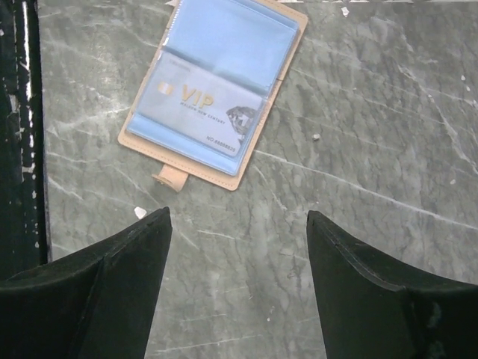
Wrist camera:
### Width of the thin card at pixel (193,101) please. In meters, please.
About 0.054 meters across.

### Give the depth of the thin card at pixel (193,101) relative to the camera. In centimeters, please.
The camera is 26.2 centimeters from the thin card at pixel (193,101).

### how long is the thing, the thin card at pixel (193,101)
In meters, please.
Best guess, 0.090 meters.

